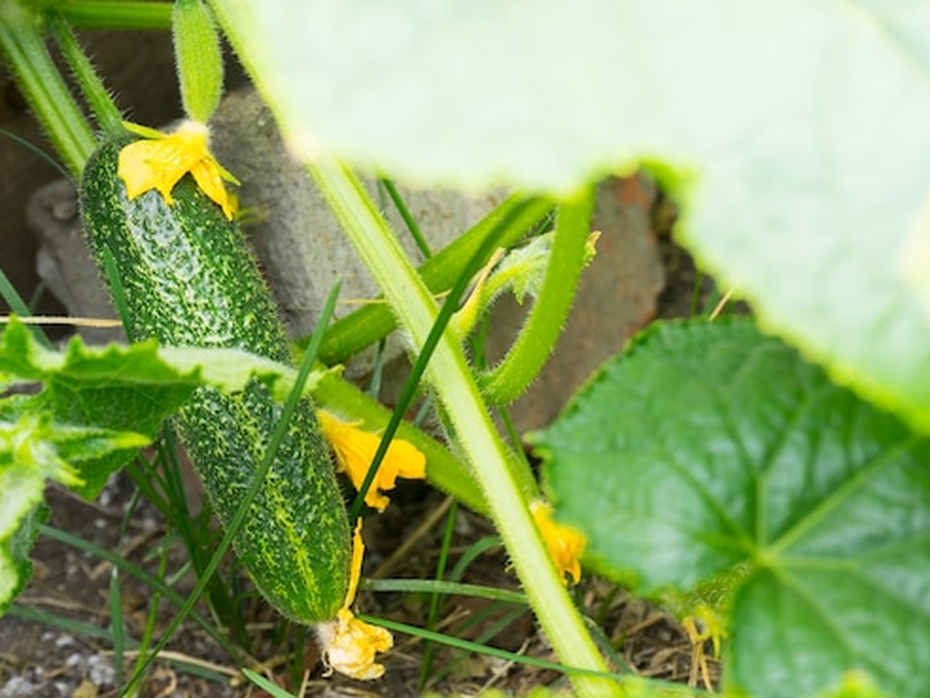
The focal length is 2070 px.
What length does the yellow cucumber flower near x=354, y=632 have? Approx. 3.9 centimetres.
what length is the cucumber near x=216, y=426 Approx. 13.3 centimetres.
Find the true width of the cucumber near x=216, y=426. Approx. 3.4 centimetres.
